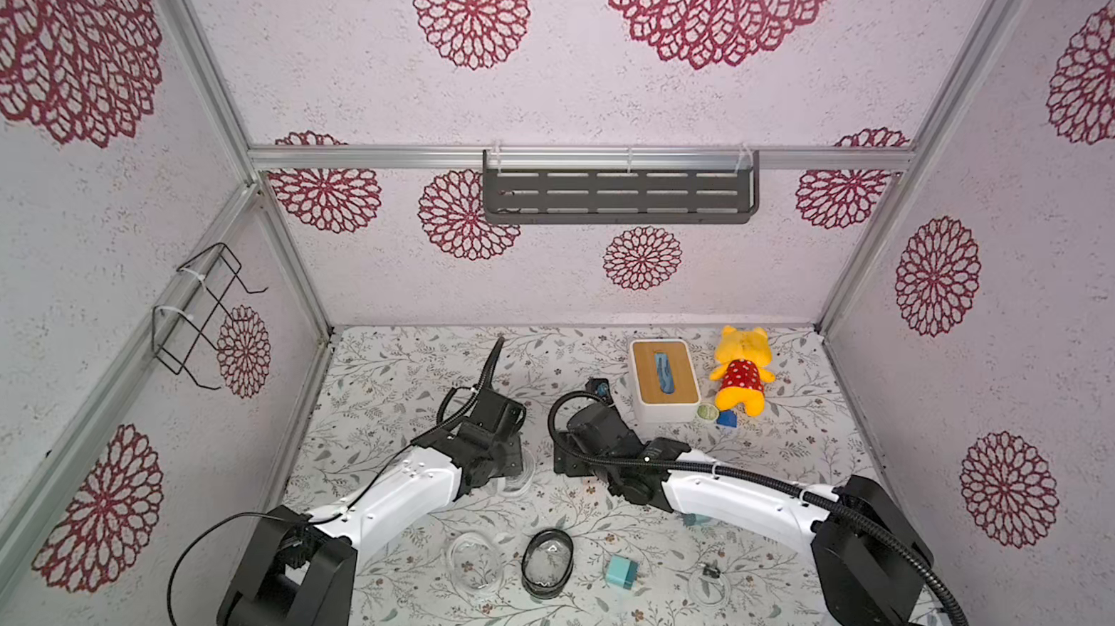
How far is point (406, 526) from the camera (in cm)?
55.8
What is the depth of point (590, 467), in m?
0.757
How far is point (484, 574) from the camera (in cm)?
87.8
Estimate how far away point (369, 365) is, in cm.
117.5
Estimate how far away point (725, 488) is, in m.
0.555
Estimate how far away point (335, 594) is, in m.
0.445
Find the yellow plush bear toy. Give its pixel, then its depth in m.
(742, 374), 1.063 m
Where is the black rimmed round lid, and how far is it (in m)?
(547, 558), 0.893 m
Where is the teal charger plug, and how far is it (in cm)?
(621, 570), 86.1 cm
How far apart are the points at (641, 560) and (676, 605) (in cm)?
8.7
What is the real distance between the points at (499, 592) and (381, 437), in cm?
39.5
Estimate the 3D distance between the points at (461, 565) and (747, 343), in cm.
71.2
